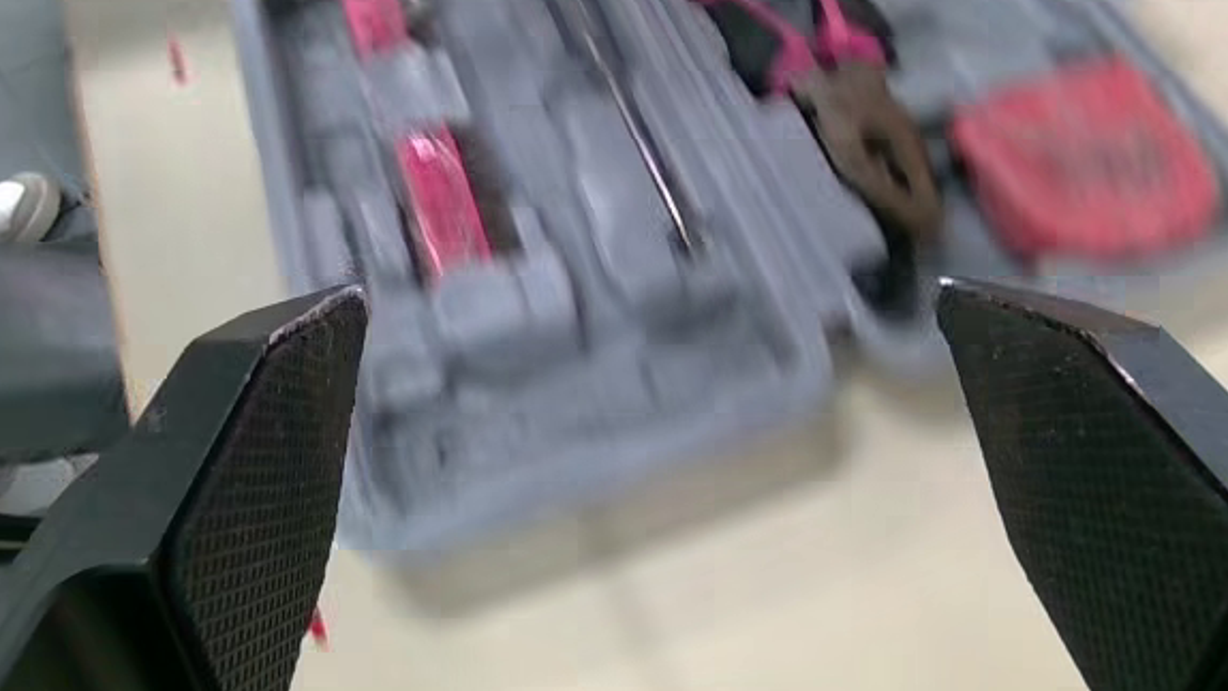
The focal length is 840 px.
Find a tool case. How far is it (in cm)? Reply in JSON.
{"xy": [542, 375], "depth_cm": 20.3}
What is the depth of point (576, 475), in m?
0.182
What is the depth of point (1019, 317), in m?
0.083
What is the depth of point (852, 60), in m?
0.241
